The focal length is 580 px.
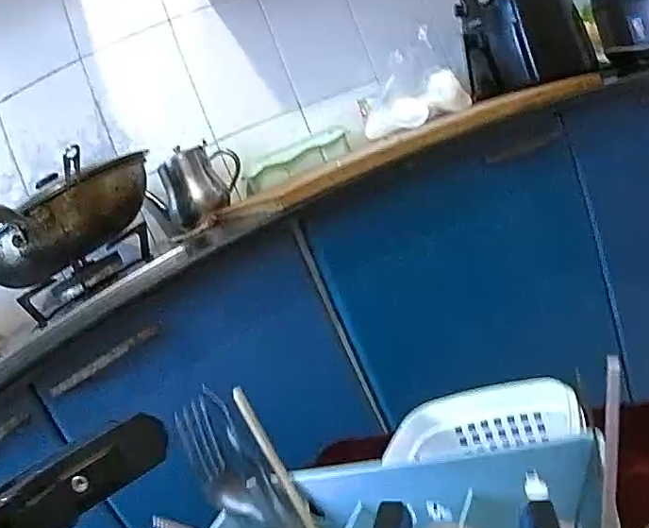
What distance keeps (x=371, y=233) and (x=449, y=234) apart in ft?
0.426

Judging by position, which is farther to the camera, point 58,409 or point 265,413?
point 265,413

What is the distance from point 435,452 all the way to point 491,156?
58.8 cm

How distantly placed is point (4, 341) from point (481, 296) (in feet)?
2.552

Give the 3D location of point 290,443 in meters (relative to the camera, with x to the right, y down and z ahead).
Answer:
(-0.052, 0.240, 0.763)

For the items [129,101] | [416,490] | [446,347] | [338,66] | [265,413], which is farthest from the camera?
[338,66]

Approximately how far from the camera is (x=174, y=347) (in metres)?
0.699

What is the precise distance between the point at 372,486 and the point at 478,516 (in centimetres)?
5.4

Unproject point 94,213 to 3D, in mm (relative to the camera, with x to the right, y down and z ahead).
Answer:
(-342, -84, 811)

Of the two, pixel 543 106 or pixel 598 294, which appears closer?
pixel 543 106

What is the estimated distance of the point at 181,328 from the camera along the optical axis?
70.3 centimetres

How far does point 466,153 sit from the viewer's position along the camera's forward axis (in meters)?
0.854

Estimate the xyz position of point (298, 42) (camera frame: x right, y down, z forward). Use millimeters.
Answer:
(-79, -504, 1254)

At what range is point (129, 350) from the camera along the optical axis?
2.226ft

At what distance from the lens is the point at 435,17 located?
53.90 inches

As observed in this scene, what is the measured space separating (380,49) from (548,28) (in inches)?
15.49

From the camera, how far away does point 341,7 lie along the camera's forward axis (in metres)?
1.286

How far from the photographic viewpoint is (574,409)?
0.338 metres

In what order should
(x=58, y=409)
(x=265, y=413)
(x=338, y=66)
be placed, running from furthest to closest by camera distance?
(x=338, y=66) > (x=265, y=413) > (x=58, y=409)

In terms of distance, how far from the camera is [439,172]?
84.0cm

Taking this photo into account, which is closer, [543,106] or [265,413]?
[265,413]

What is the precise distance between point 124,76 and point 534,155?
826 millimetres

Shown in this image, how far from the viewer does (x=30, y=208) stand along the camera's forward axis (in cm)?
73.8
